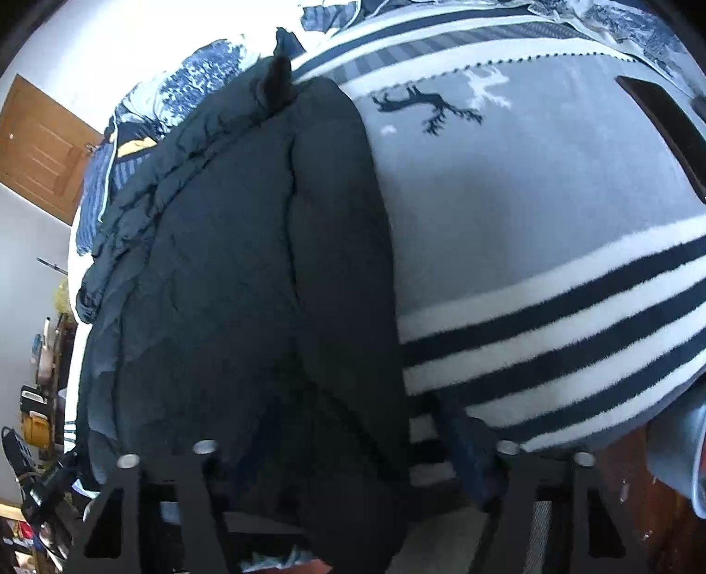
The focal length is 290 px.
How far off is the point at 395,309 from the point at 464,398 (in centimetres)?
5.4

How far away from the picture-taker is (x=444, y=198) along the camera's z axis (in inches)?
6.17

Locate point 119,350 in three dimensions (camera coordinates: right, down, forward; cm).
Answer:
(-21.4, 5.1, 19.0)

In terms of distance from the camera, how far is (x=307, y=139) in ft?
0.64

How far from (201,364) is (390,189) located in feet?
0.53

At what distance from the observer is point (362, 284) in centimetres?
13.5

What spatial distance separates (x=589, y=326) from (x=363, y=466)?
12.1cm

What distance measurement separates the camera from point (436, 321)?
0.13 metres

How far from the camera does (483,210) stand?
0.14 m

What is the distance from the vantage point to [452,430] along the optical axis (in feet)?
0.29

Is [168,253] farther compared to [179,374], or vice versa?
[168,253]

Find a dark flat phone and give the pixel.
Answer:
(671, 132)

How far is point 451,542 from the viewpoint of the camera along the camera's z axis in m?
0.09

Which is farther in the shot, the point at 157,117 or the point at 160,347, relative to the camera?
the point at 157,117

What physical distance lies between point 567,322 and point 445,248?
74 mm

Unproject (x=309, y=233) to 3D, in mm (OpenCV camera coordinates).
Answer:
(-23, -29, 150)

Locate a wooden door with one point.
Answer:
(38, 146)

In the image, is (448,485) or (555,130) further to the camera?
(555,130)

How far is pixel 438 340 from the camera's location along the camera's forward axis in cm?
12.9
